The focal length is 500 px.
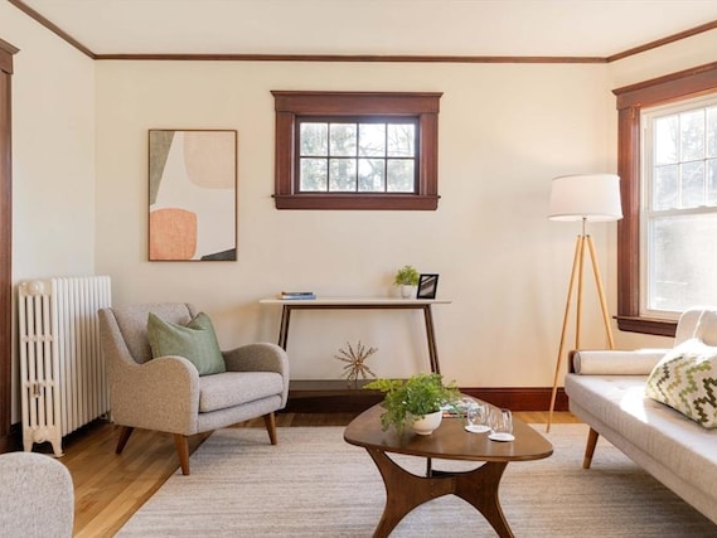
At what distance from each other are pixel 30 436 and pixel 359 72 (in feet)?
10.2

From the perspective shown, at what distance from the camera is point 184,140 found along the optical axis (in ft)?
12.0

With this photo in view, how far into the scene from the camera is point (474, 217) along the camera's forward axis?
12.1ft

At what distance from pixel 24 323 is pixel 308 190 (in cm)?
195

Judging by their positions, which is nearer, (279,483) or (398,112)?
(279,483)

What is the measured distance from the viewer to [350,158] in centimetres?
374

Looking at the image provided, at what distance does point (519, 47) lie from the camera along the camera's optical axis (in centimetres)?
350

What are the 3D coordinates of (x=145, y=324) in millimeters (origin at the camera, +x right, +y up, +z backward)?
(-1263, -329, -3016)

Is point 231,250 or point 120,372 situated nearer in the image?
point 120,372

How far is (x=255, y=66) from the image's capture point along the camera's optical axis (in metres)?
3.68

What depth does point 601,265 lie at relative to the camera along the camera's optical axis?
3674 millimetres

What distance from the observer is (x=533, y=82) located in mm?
3669

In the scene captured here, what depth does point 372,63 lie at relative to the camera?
368 cm

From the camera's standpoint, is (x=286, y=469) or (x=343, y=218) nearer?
(x=286, y=469)

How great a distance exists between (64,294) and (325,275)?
163 cm

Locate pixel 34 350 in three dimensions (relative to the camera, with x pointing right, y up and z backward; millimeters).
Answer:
(-1809, -458, -2853)

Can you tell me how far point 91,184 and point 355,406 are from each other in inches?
96.6

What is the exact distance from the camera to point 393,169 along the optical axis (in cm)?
375

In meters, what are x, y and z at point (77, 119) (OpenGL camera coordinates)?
(-1.91, 1.02, -3.47)

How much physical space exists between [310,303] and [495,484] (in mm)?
1762

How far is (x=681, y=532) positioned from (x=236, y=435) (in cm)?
240
